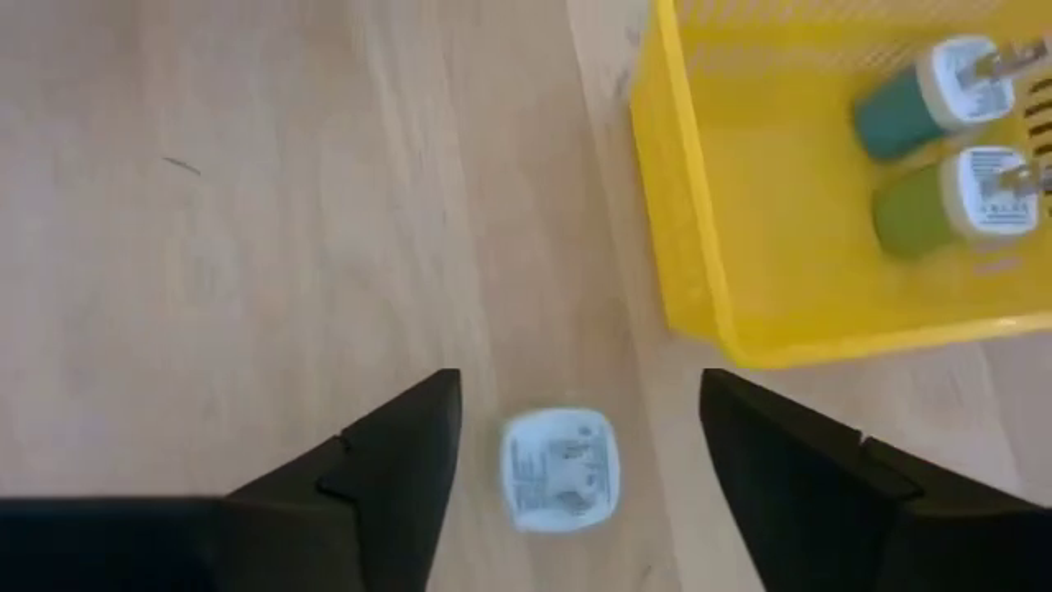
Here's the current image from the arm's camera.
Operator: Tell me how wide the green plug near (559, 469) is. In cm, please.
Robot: ~3.4 centimeters
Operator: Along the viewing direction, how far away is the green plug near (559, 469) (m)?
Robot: ~0.149 meters
